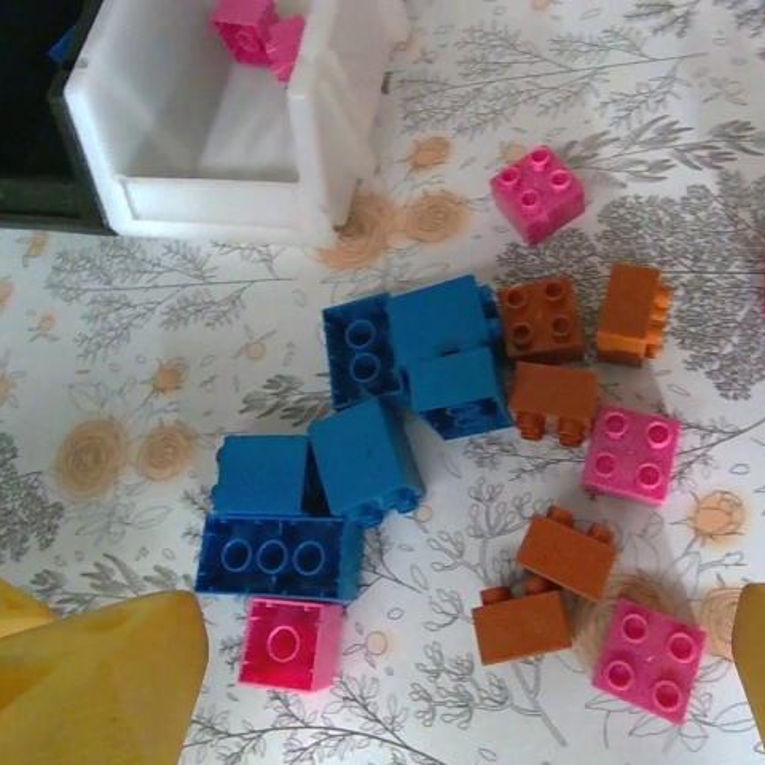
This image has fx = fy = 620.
Would pushing the pink brick near column 649, row 659 away from the brown brick near column 523, row 623 send it rightward in this image?
Answer: Yes
If the two objects switched spots, which would shift right in the camera's view, the brown brick near column 523, row 623 or the pink brick near column 649, row 659?
Answer: The brown brick
To shove the pink-filled white container near column 217, row 128 toward the middle of the image, which side of it do you press on, right or left?
Answer: Left
